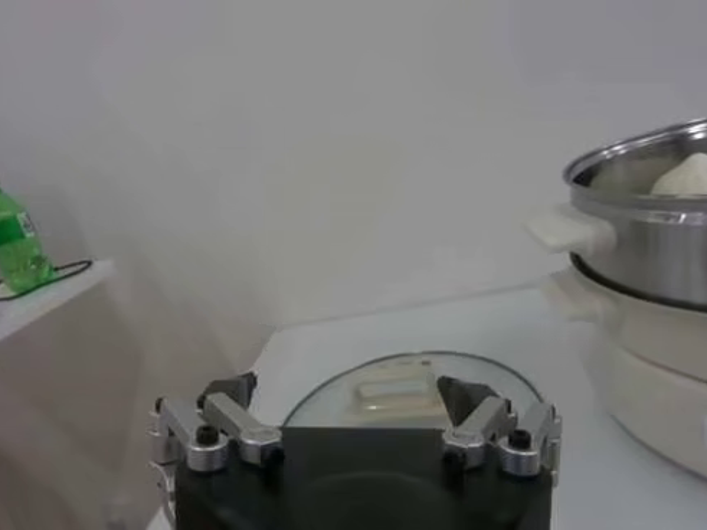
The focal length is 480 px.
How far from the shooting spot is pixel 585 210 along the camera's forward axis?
37.1cm

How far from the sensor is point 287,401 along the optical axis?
601 millimetres

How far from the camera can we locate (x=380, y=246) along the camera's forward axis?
745 millimetres

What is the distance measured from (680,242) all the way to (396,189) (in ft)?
1.46

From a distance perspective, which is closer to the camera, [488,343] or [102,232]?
[488,343]

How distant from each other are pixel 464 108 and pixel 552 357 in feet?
1.13

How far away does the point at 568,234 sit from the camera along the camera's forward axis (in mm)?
355

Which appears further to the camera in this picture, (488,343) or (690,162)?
(488,343)

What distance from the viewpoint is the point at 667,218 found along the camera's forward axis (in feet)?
0.98

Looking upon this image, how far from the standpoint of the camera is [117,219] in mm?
811

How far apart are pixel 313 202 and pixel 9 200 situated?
0.42 m

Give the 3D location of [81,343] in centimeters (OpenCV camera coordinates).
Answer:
(-55.0, 15.8, 92.6)

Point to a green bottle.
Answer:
[10, 229]

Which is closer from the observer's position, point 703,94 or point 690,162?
point 690,162

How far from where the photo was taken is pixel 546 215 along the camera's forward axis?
0.40 meters

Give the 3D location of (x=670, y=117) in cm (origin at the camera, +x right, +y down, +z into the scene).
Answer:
(40.3, -18.8, 61.8)

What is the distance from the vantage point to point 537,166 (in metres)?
0.67

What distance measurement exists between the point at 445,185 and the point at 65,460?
3.451ft
